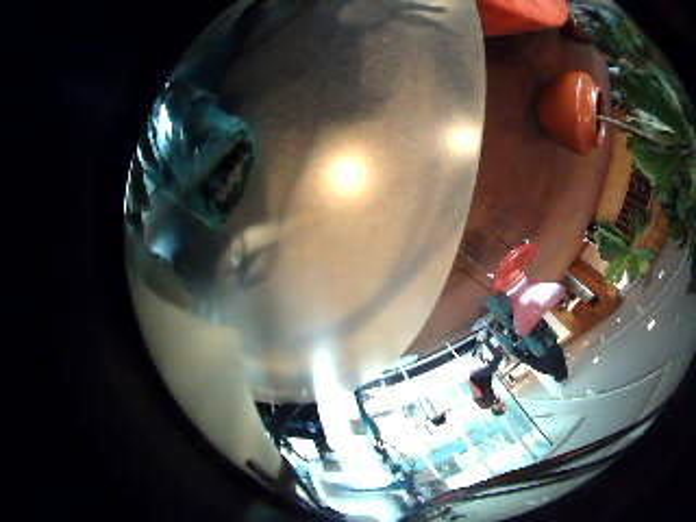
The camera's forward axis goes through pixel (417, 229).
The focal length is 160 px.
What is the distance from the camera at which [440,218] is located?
6.7cm

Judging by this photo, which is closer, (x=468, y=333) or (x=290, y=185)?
(x=290, y=185)

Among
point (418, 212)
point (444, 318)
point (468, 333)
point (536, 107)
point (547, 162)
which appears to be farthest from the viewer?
point (468, 333)

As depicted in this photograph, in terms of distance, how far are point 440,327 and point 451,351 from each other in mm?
1263

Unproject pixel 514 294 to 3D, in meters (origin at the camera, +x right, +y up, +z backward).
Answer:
(0.748, -0.503, -1.100)

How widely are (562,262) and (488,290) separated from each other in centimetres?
301.8

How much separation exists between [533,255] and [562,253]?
117.34 inches

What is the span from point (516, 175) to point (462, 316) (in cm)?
194.4

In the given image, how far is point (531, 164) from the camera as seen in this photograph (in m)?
1.165

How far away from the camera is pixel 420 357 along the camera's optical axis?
2.572m

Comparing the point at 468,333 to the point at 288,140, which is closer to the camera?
the point at 288,140

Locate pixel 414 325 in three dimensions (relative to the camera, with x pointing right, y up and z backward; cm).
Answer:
(-0.3, -7.4, -11.6)

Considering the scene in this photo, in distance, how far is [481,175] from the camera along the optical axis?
1.021 meters

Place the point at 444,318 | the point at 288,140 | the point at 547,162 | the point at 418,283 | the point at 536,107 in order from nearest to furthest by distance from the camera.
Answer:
the point at 288,140 → the point at 418,283 → the point at 536,107 → the point at 547,162 → the point at 444,318

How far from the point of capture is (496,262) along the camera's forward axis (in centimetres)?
166.1

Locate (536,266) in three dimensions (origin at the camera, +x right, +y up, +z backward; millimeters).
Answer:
(1956, -606, -2298)

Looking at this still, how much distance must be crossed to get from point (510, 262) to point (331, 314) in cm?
109.8

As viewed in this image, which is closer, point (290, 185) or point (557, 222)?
point (290, 185)

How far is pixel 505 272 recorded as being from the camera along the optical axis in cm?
100.9

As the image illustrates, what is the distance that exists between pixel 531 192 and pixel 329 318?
1.756 meters

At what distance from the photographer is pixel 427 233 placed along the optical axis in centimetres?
6.8

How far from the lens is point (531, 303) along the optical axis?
0.967 meters

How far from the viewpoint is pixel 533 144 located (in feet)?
3.498
